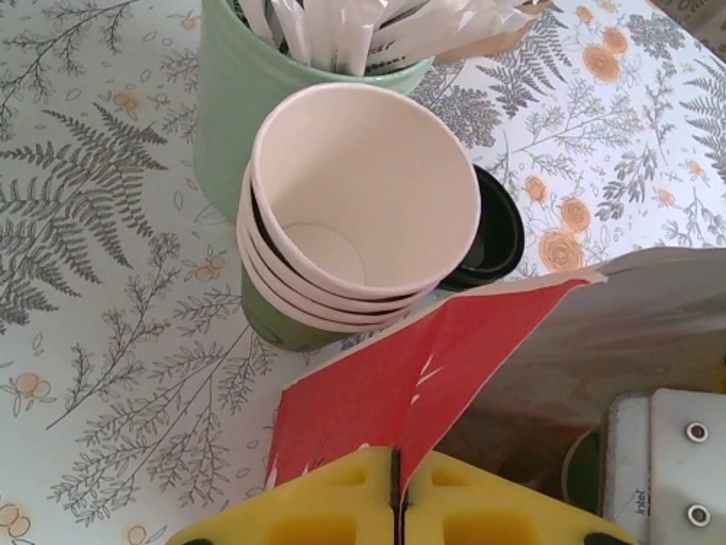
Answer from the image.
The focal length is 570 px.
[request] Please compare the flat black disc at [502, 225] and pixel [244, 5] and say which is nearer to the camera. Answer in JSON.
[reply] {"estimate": "pixel [244, 5]"}
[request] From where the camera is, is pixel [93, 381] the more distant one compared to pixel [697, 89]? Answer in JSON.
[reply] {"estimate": false}
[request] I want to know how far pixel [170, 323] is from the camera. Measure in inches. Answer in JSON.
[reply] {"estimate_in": 12.8}
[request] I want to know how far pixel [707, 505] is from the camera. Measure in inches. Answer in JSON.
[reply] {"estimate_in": 5.3}
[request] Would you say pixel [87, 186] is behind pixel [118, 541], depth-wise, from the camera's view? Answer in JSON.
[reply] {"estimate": true}
